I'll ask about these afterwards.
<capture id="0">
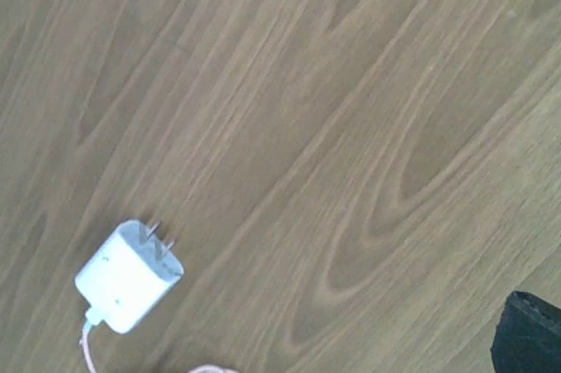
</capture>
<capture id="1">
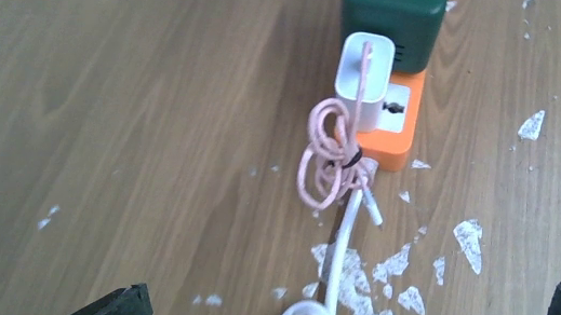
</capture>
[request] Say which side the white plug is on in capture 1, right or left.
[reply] Right.
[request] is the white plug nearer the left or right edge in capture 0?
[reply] Left.
